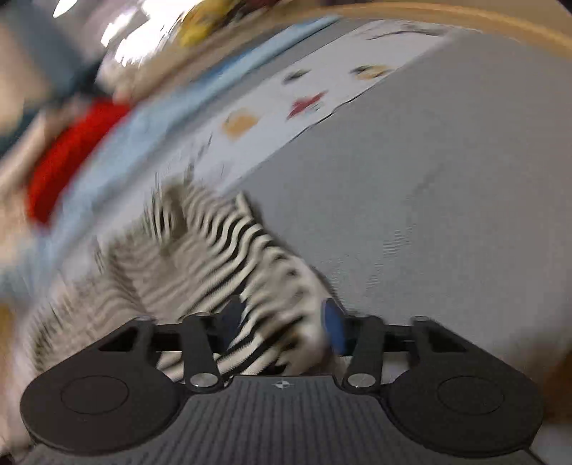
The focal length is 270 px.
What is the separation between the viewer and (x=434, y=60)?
0.33 m

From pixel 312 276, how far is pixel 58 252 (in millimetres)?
1011

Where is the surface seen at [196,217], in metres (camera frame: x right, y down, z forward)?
(-0.094, -0.026, 0.273)

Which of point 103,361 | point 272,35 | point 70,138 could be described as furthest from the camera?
point 272,35

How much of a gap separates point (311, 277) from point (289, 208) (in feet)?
0.38

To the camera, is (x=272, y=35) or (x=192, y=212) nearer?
(x=192, y=212)

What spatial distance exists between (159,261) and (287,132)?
26.0cm

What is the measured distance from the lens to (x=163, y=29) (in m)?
1.45

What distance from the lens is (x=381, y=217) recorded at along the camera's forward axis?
223 mm

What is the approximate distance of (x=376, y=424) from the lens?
0.04m

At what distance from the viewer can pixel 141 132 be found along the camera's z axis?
2.307 ft

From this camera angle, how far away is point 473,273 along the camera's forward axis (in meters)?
0.16

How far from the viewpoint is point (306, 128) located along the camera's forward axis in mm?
364

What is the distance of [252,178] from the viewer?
1.172ft

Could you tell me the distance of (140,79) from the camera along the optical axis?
3.463 ft

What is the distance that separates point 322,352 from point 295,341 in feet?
0.06

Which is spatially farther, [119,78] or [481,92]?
[119,78]

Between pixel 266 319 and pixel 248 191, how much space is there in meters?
0.21

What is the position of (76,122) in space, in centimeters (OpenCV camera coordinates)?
(-79.6, -45.7, 71.8)

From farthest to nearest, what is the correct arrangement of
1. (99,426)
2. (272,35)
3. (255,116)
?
(272,35), (255,116), (99,426)

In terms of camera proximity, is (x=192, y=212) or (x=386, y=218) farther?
(x=192, y=212)

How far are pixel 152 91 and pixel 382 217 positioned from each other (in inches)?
53.25

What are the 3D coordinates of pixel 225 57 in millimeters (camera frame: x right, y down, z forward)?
(-296, -908, 1072)
